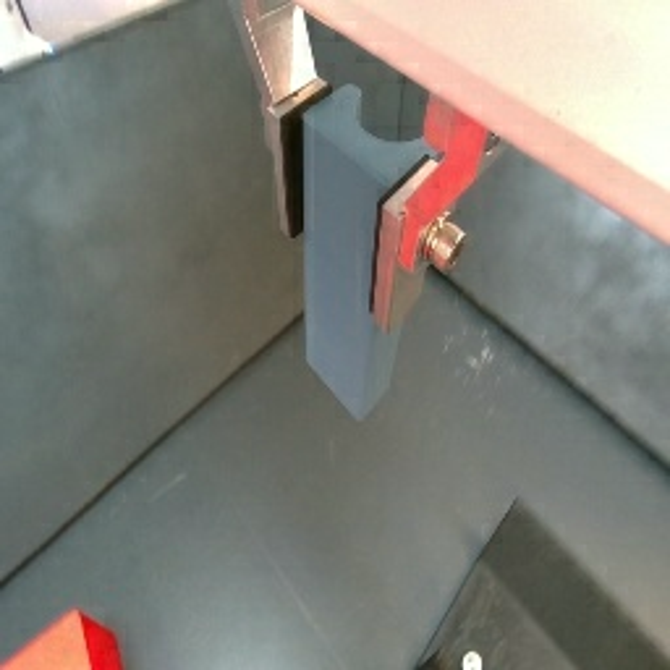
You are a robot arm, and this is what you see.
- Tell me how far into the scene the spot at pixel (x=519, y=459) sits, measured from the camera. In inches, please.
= 12.5
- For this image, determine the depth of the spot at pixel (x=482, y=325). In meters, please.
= 0.379
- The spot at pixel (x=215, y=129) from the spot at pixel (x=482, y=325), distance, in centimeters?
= 26.7
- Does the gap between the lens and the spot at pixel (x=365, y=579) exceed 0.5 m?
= Nope.
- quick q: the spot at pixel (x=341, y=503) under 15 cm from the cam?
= Nope.
